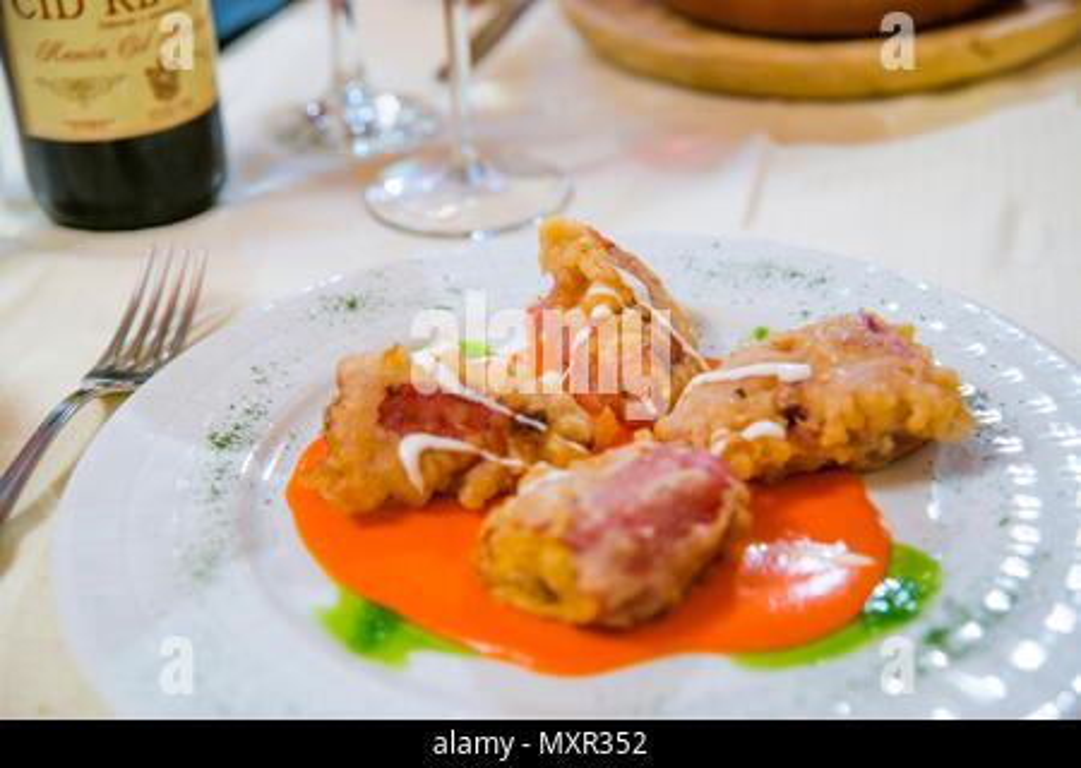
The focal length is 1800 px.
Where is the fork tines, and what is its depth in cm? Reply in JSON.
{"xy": [157, 313], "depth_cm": 59.1}
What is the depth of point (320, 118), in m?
0.778
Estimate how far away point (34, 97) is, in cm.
61.3
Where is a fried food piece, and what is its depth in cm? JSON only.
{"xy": [820, 402], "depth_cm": 48.9}
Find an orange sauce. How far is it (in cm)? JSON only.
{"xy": [700, 622], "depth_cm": 44.4}
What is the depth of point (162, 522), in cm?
46.8
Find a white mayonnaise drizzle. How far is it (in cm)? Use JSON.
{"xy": [753, 370], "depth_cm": 49.9}
